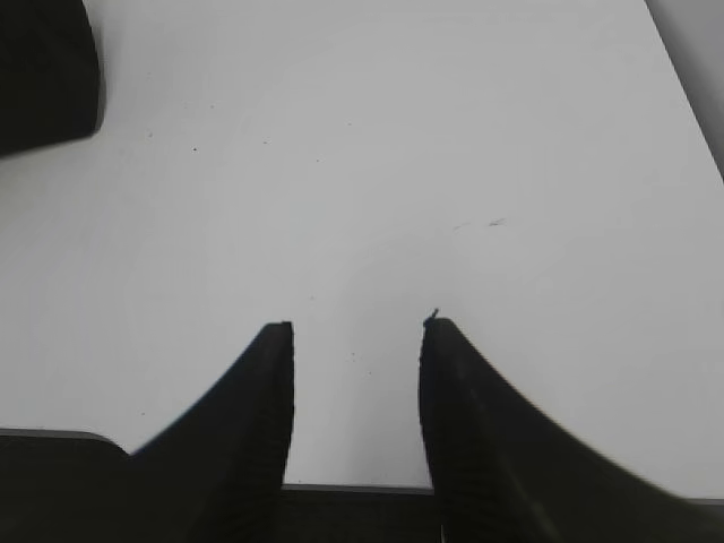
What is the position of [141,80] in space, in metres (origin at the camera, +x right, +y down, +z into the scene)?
(-0.199, -0.152, 0.500)

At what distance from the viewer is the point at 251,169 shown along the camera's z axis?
44.4cm

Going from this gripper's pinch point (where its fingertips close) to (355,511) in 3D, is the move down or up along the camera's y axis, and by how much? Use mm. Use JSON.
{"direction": "down", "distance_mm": 118}

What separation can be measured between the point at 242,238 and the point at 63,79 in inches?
7.43

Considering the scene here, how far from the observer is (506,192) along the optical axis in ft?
1.411

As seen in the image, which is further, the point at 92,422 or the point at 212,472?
the point at 92,422

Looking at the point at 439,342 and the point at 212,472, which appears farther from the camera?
the point at 439,342

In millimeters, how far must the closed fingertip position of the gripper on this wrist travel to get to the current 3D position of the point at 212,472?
56

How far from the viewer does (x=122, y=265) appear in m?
0.395

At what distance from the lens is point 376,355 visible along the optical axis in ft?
1.172

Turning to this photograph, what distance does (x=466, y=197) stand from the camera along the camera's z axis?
427 millimetres

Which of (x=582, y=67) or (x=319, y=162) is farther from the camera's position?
(x=582, y=67)

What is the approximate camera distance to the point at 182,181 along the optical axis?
0.436 m

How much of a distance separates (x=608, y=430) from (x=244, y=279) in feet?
0.820

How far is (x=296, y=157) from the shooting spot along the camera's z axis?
1.477 feet

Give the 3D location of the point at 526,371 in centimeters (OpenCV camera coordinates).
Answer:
(10.2, 7.6, 35.1)

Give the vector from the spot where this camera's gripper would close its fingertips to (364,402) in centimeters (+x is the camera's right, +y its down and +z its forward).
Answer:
(0.1, 6.7, 22.0)

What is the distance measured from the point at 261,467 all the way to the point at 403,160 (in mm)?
382

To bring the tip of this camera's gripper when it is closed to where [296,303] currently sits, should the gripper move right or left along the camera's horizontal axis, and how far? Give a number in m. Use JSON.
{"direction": "left", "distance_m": 0.045}

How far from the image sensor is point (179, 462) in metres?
0.070

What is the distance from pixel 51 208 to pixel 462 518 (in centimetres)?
42.6

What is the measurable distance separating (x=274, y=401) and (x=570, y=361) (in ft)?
0.989

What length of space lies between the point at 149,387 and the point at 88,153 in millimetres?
215

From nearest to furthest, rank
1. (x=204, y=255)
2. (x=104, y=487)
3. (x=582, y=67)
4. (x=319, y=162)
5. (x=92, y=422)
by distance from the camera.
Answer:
(x=104, y=487) → (x=92, y=422) → (x=204, y=255) → (x=319, y=162) → (x=582, y=67)

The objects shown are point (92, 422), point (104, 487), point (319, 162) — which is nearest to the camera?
point (104, 487)

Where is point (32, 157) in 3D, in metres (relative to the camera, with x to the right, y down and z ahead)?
(-0.267, -0.075, 0.450)

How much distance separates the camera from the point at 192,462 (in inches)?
2.76
